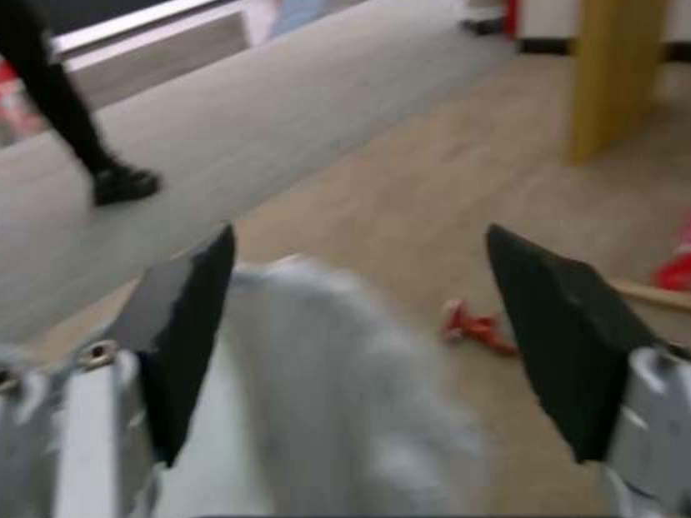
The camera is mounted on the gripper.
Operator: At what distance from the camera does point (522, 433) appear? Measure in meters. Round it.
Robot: Approximately 0.51m.
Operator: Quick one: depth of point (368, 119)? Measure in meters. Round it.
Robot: Point (368, 119) sits about 1.45m away.
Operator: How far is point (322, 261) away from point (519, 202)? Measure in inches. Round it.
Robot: The distance is about 17in.
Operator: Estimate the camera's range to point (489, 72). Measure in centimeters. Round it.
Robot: Maybe 152cm.
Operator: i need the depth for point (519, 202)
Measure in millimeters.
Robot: Close to 874mm.
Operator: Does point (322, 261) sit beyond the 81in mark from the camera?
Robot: No.
